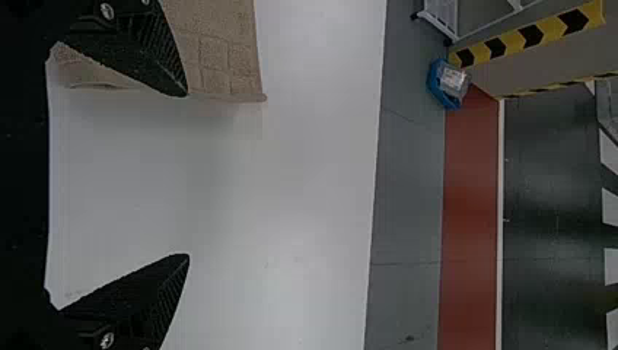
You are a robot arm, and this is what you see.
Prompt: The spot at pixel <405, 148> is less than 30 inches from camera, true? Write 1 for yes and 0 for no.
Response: 0

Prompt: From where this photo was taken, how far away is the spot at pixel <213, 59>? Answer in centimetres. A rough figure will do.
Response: 30 centimetres

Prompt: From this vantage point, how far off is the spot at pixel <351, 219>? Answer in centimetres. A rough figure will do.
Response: 42 centimetres

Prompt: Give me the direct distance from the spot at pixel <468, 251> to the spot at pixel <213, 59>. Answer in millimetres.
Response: 2398 millimetres

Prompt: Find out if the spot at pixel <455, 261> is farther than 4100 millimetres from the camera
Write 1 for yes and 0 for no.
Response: 0

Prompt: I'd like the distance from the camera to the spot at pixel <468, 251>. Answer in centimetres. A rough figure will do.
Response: 226 centimetres

